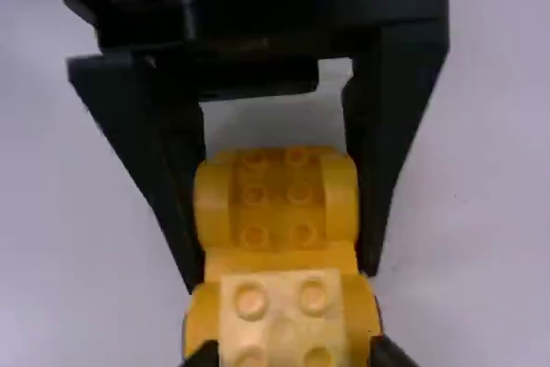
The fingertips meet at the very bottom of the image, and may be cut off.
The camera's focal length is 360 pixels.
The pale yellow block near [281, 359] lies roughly 0.3 in from the fingertips.
